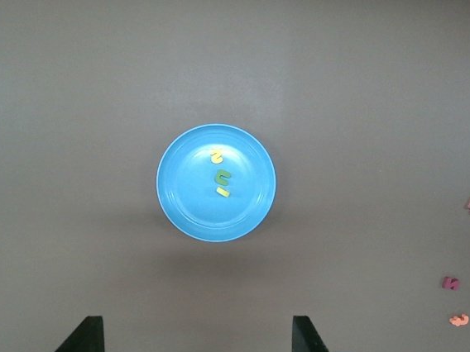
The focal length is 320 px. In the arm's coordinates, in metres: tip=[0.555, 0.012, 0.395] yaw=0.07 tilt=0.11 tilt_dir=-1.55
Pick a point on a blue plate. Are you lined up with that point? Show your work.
Blue plate: at (215, 178)
Where the gripper would land: (214, 193)
Error right in the picture ~ 0.002 m
Error up in the picture ~ 0.026 m
Picture right, in the arm's axes = (cos(yaw), sin(yaw)) = (cos(0.07), sin(0.07)) = (0.998, 0.070)
Picture up, in the arm's axes = (-sin(yaw), cos(yaw)) = (-0.070, 0.998)
Move = error right * picture right + error up * picture up = 0.002 * (0.998, 0.070) + 0.026 * (-0.070, 0.998) = (0.000, 0.026) m
New position = tip + move = (0.555, 0.012) + (0.000, 0.026) = (0.555, 0.038) m
Length of the move = sqrt(0.000**2 + 0.026**2) = 0.026 m
Lined up (within 0.02 m)? 0.026 >= 0.02, so no
